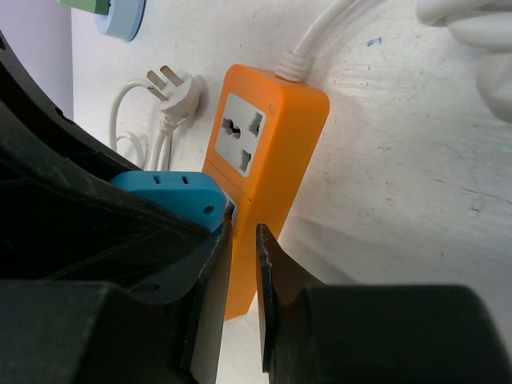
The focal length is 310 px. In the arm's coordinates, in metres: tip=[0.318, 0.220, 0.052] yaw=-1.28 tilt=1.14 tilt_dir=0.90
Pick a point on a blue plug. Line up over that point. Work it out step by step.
Blue plug: at (168, 188)
Where the gripper would land: (298, 225)
Gap right in the image ≈ -0.007 m
Gap up in the image ≈ 0.021 m
Image right, in the arm's axes = (cos(yaw), sin(yaw)) = (cos(-1.28), sin(-1.28)) = (0.287, -0.958)
Image up, in the arm's axes = (-sin(yaw), cos(yaw)) = (0.958, 0.287)
Move = gap right × image right + gap up × image up = -0.007 × (0.287, -0.958) + 0.021 × (0.958, 0.287) = (0.018, 0.013) m
New position = tip + move = (0.318, 0.220) + (0.018, 0.013) = (0.336, 0.233) m
Distance to move = √(0.018² + 0.013²) = 0.022 m
Lined up before moving (within 0.02 m)? 0.022 ≥ 0.02, so no
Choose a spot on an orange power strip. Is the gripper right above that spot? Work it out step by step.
Orange power strip: at (272, 120)
Where the gripper would land: (298, 225)
Gap right in the image ≈ 0.014 m (measured parallel to the ground, though from here the point appears left of the landing spot)
Gap up in the image ≈ 0.051 m
Image right, in the arm's axes = (cos(yaw), sin(yaw)) = (cos(-1.28), sin(-1.28)) = (0.287, -0.958)
Image up, in the arm's axes = (-sin(yaw), cos(yaw)) = (0.958, 0.287)
Move = gap right × image right + gap up × image up = 0.014 × (0.287, -0.958) + 0.051 × (0.958, 0.287) = (0.053, 0.001) m
New position = tip + move = (0.318, 0.220) + (0.053, 0.001) = (0.371, 0.221) m
Distance to move = √(0.053² + 0.001²) = 0.053 m
Lined up (within 0.02 m)? 0.053 ≥ 0.02, so no
